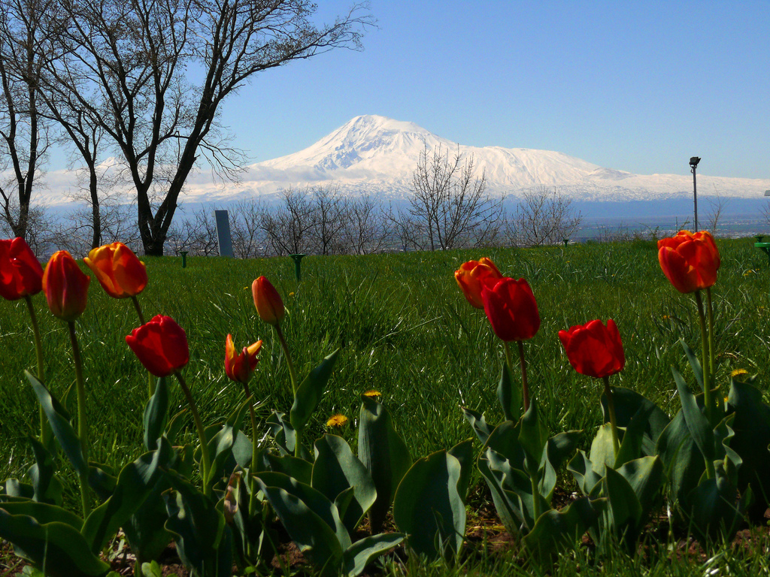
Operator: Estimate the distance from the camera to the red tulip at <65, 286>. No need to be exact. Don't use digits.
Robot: Six hundred twenty-one millimetres
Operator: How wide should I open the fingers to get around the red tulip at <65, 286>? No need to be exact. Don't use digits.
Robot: Forty-two millimetres
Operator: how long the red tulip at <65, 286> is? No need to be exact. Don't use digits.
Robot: Sixty-three millimetres
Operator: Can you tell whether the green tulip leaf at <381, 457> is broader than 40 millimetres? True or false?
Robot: True
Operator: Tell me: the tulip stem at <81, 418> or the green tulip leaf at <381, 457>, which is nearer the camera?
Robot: The tulip stem
